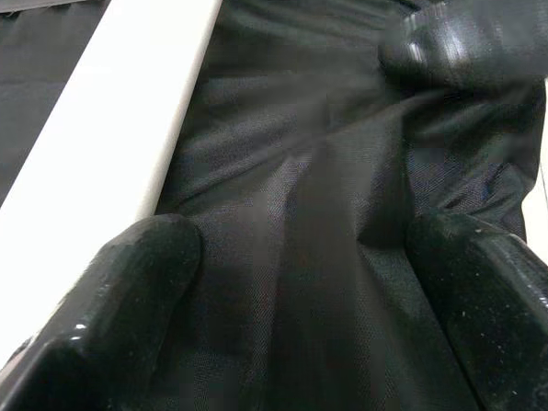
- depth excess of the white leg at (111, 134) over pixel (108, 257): 1.5 in.
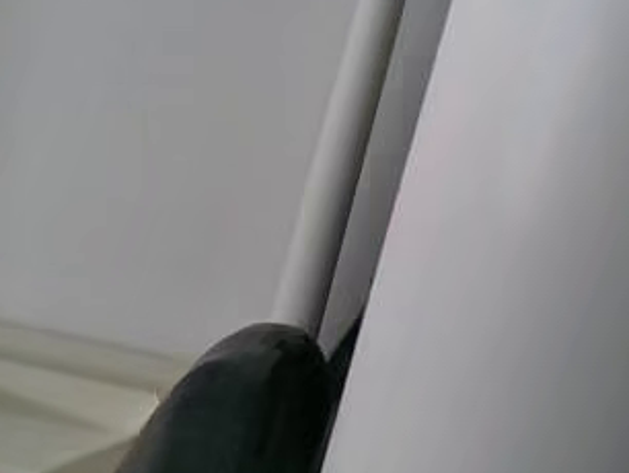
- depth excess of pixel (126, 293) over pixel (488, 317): 18.8 in.
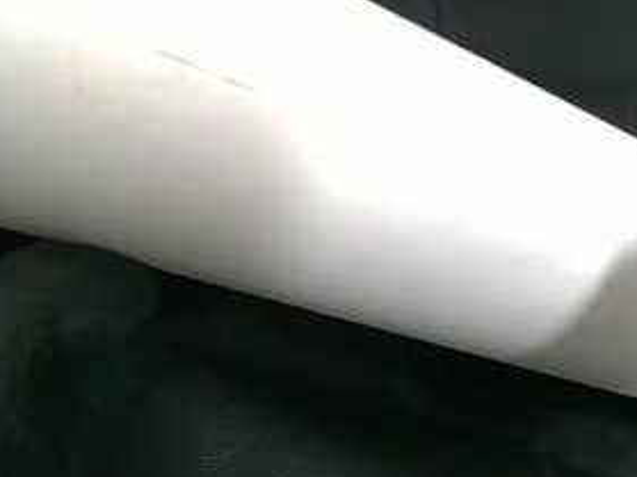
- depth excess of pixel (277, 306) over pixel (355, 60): 0.8 in.
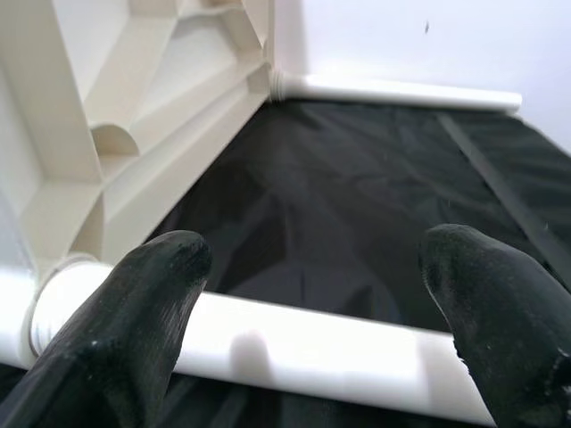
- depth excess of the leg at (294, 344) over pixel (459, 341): 2.6 in.
